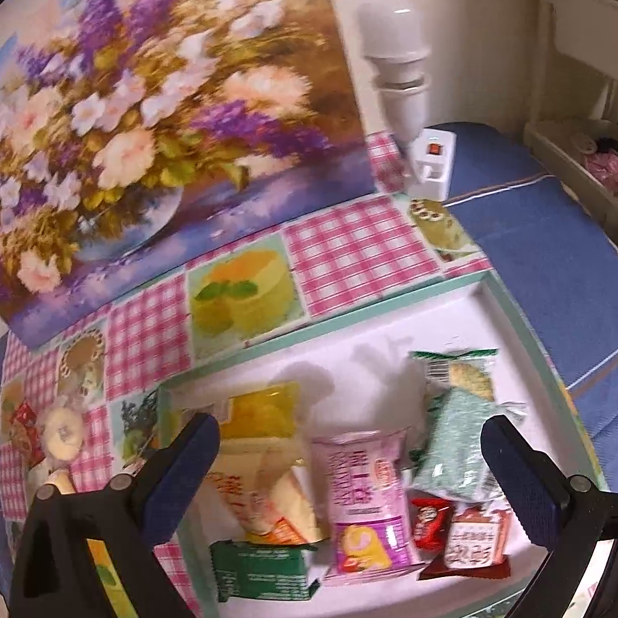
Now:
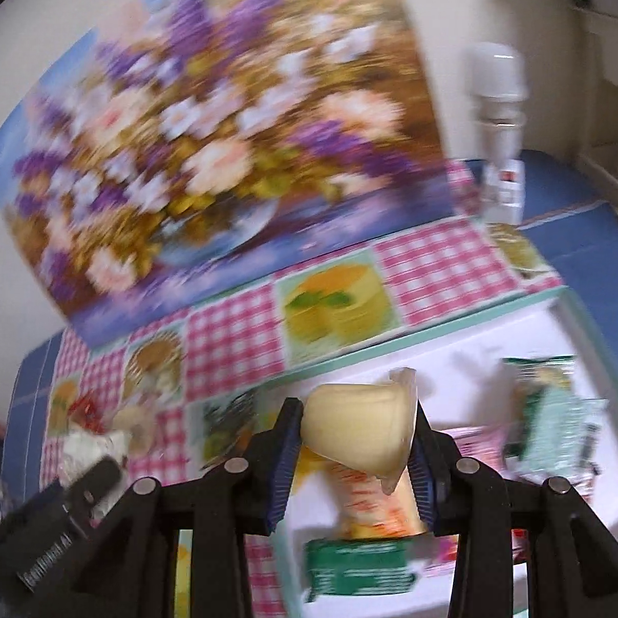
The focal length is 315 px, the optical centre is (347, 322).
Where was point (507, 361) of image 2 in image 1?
[417, 355]
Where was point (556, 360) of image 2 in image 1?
[474, 355]
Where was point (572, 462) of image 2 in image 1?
[478, 478]
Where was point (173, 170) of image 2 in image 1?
[85, 166]
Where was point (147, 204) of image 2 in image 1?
[63, 202]
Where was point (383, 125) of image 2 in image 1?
[290, 101]
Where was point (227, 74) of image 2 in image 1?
[132, 64]
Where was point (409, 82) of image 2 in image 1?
[319, 54]
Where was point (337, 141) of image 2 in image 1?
[241, 122]
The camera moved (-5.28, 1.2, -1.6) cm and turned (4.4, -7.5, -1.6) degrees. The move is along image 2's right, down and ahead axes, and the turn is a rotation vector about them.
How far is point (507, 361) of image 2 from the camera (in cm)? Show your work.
Match in image 1: (417, 355)
Lens distortion: too large to triangulate
Depth ≈ 24.1 cm
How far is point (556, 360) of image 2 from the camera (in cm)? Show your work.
Match in image 1: (474, 355)
Lens distortion: too large to triangulate
Depth ≈ 21.7 cm
